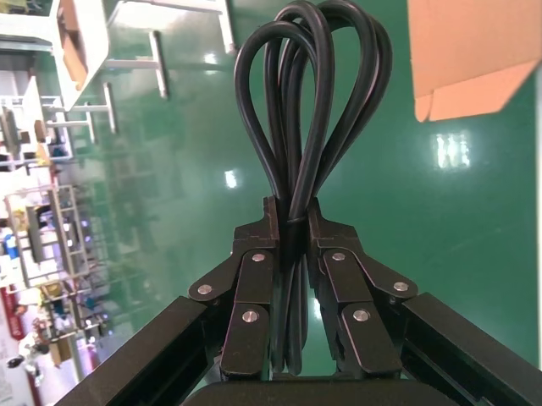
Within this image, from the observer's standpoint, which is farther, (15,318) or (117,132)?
(15,318)

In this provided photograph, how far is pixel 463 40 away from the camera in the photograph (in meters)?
0.416

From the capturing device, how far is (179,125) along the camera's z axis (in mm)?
2441

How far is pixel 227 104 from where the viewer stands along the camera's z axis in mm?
2031

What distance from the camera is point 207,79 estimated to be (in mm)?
2119

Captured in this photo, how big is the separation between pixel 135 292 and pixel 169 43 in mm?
2385

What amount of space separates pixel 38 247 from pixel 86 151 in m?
2.068

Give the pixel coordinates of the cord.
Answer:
[315,101]

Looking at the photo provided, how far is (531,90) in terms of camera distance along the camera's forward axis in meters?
1.053

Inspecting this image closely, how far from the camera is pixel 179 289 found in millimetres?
2852

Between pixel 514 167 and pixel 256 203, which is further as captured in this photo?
pixel 256 203

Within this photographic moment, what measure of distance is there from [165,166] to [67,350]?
4.592 m

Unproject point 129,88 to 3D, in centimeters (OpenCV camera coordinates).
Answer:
(-112.4, -90.8, 290.6)

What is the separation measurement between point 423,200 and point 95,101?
10.696 feet

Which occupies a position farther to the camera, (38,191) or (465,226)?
(38,191)

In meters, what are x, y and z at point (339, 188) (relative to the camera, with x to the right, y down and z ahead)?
(0.295, -0.064, 1.606)

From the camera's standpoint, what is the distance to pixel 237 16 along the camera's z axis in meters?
1.841

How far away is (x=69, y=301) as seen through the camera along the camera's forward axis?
557.9 cm
